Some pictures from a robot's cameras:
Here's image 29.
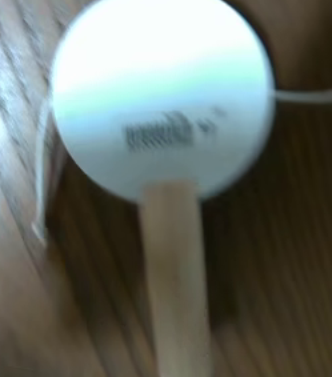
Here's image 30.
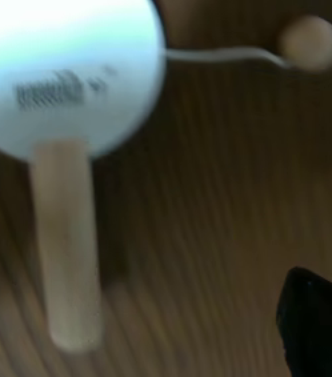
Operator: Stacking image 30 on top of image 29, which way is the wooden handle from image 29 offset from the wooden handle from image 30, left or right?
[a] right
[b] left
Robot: a
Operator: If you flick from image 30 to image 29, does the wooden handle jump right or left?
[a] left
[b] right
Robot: b
